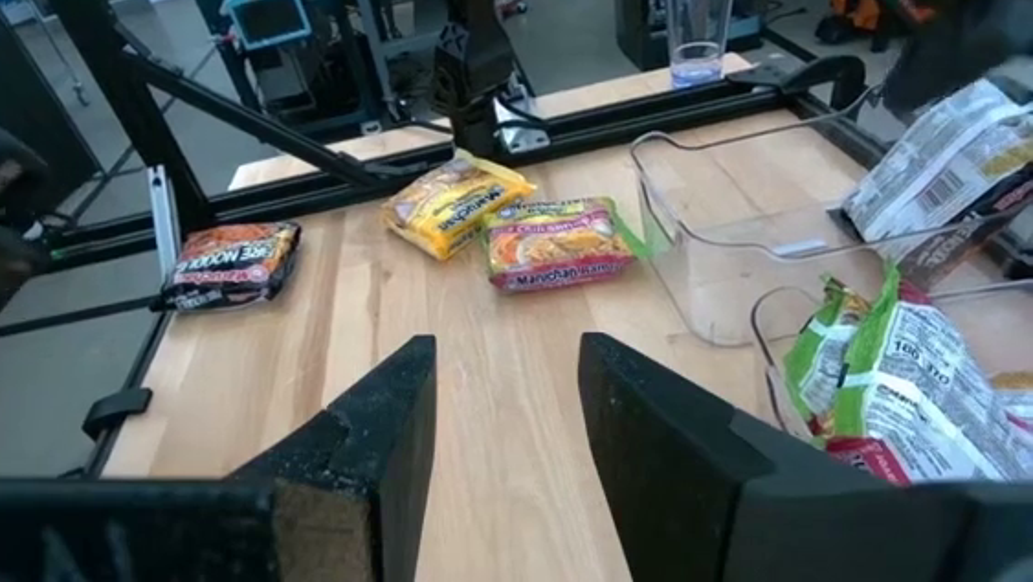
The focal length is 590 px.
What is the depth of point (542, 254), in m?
0.52
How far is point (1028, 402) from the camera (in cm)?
30.1
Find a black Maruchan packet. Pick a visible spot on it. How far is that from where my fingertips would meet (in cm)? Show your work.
Where the fingertips would meet: pixel (505, 356), depth ≈ 10.9 cm
Black Maruchan packet: pixel (235, 263), depth ≈ 61.9 cm
Forward = object depth - fingertip depth = 61.9 - 10.9 = 51.0 cm
Right of the fingertips ≈ -23.2 cm
Down from the fingertips ≈ -1.0 cm
Total distance = √(forward² + right² + down²) = √(51.0² + (-23.2)² + (-1.0)²) = 56.0 cm
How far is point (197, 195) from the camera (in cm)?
70.4
